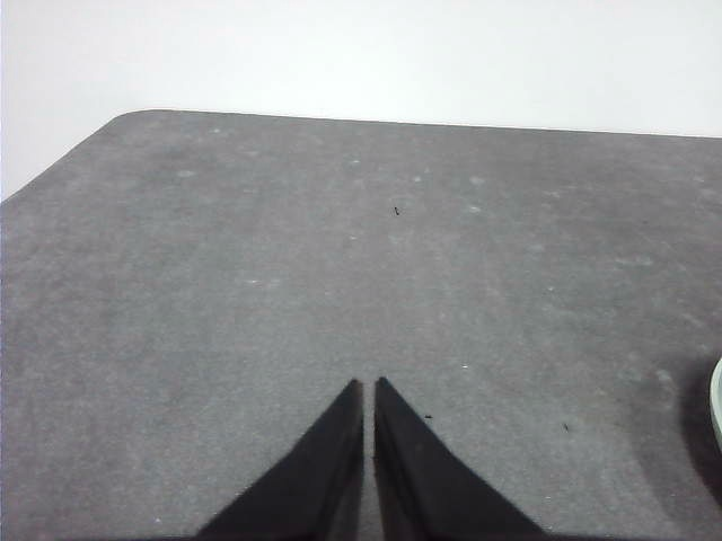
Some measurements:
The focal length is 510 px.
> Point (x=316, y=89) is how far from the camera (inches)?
approx. 26.7 inches
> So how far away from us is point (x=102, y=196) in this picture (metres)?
approx. 0.462 metres
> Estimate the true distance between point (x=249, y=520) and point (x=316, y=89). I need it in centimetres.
approx. 67.0 centimetres
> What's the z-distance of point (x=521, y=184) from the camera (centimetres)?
approx. 54.9 centimetres
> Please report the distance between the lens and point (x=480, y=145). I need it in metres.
approx. 0.646 metres
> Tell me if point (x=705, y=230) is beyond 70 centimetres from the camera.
nope
